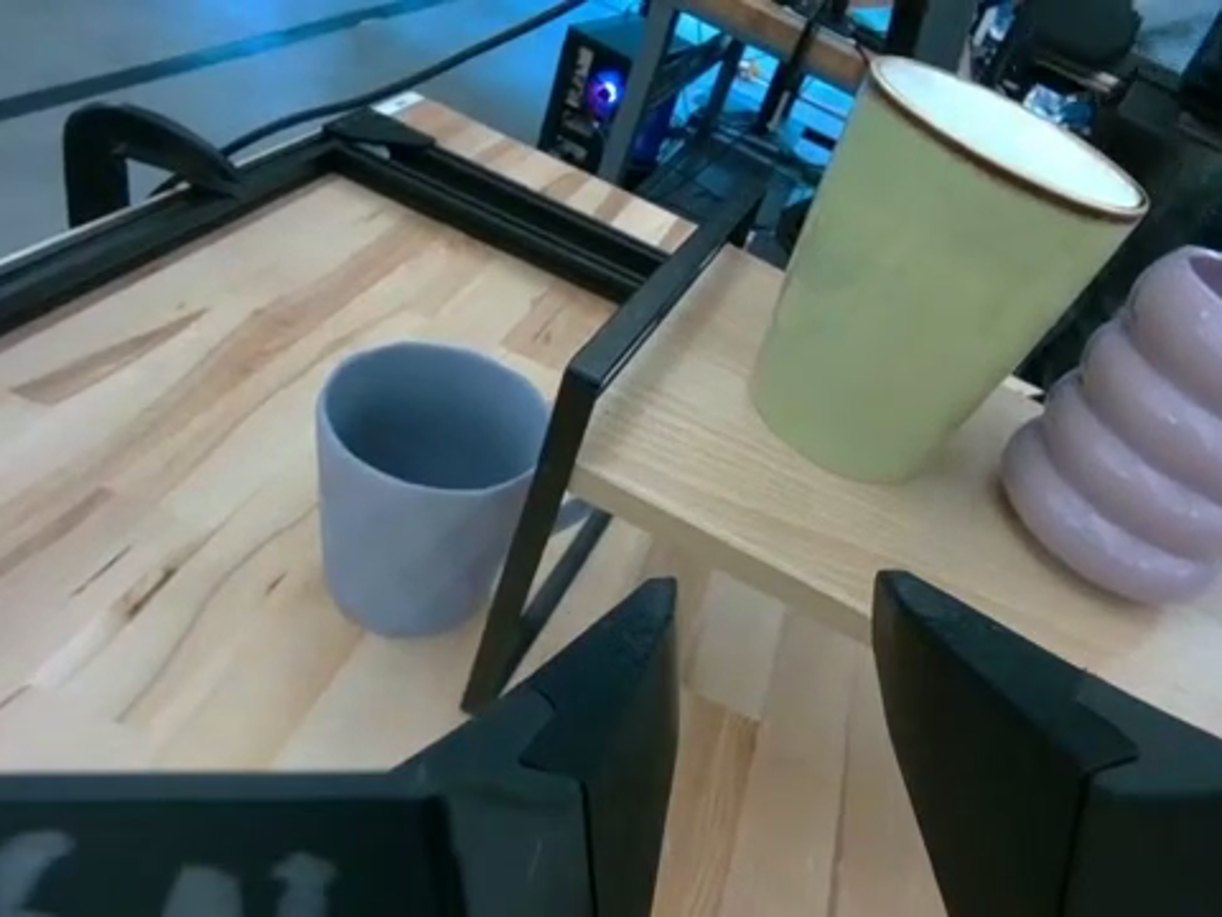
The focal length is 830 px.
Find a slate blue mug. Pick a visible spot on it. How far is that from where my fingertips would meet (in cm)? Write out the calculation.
Where the fingertips would meet: pixel (775, 612), depth ~ 11.0 cm
Slate blue mug: pixel (431, 416), depth ~ 35.5 cm
Ahead = object depth - fingertip depth = 35.5 - 11.0 = 24.5 cm
Right of the fingertips ~ -12.5 cm
Down from the fingertips ~ -4.1 cm
Distance = sqrt(ahead**2 + right**2 + down**2) = sqrt(24.5**2 + (-12.5)**2 + (-4.1)**2) = 27.8 cm
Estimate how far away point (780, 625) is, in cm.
44.0
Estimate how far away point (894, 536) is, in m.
0.282
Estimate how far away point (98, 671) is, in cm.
29.6
